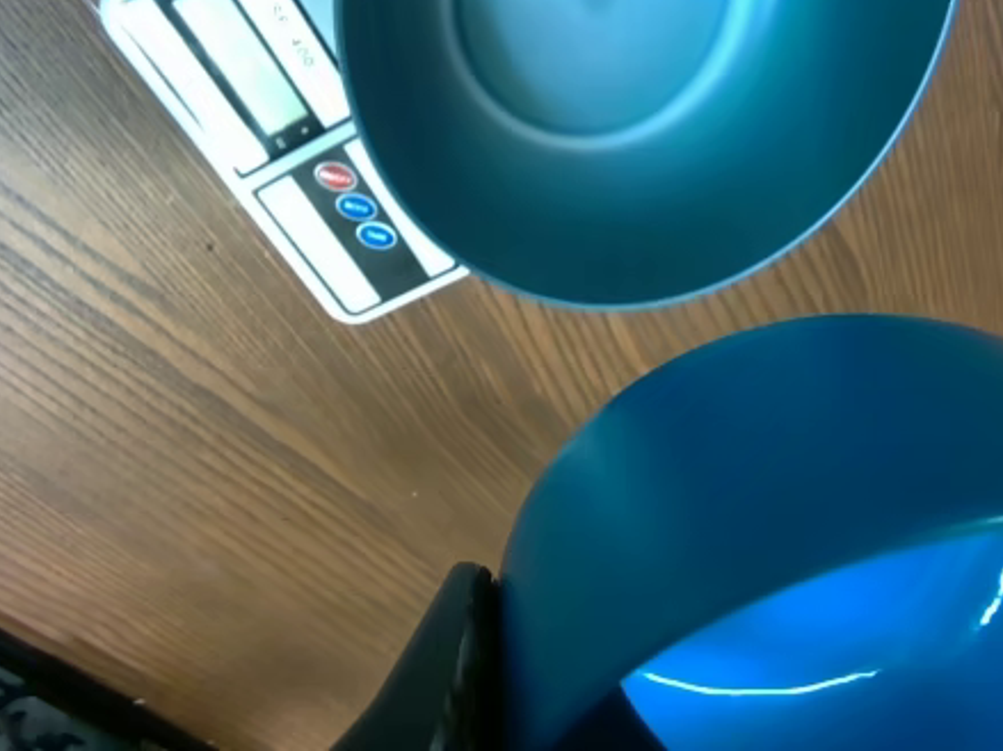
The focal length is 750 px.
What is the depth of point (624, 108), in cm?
26.5
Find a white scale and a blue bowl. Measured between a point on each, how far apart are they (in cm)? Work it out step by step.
White scale: pixel (220, 10), depth ≈ 24.3 cm
Blue bowl: pixel (636, 92), depth ≈ 26.3 cm
Difference across the image ≈ 14.2 cm
Depth difference = 26.3 - 24.3 = 2.0 cm
Distance = sqrt(difference across the image^2 + depth difference^2) = sqrt(14.2^2 + 2.0^2) = 14.3 cm
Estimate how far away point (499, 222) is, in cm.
24.1
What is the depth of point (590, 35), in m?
0.251
